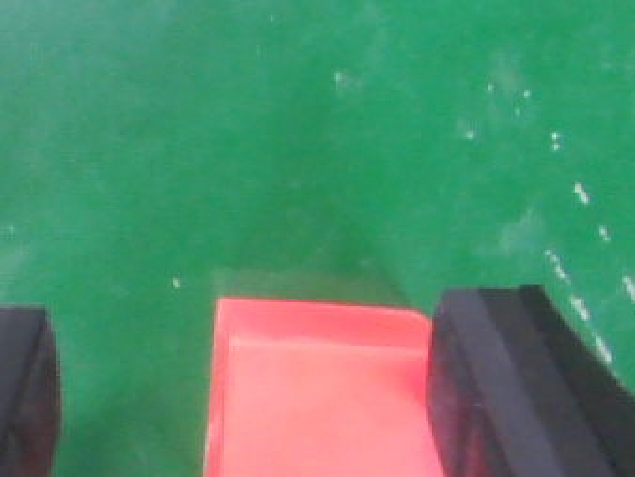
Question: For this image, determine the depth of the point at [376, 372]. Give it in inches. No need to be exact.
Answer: ~5 in

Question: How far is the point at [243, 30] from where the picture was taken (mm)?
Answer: ~162 mm

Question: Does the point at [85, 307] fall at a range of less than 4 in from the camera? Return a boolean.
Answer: false

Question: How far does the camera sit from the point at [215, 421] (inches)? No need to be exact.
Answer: ~6 in

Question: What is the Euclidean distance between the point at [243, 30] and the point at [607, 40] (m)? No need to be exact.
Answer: ~0.07 m

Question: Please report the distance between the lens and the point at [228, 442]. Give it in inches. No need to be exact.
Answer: ~5 in

